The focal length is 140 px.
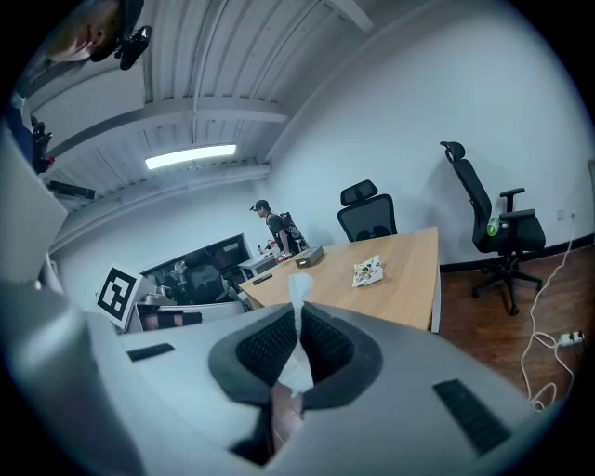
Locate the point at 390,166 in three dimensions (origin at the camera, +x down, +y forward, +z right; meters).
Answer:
(-0.748, 1.268, 1.012)

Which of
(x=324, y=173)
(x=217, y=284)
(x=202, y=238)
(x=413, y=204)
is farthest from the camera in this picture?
(x=202, y=238)

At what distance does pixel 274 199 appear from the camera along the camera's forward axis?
3150mm

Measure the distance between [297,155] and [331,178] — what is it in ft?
2.55

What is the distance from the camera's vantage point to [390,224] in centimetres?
110.3

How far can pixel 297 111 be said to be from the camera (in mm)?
1671

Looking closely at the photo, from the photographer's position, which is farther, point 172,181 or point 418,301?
point 172,181

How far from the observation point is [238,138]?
7.304 feet

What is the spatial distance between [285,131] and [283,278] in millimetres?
2358

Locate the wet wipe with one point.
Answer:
(299, 294)

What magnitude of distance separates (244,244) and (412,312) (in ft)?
10.46

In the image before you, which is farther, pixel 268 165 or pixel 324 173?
pixel 268 165

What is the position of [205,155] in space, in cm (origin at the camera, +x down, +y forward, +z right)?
(-110.8, 158.7, -125.7)

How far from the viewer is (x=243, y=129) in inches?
81.01

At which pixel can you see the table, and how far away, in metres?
[404, 284], 0.339 metres

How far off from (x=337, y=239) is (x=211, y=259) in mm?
1795

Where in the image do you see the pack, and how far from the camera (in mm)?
(368, 271), 461 mm

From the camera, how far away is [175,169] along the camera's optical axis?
212.0 cm

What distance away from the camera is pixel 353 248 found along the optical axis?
900mm

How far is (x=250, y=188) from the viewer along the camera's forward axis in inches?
127.57
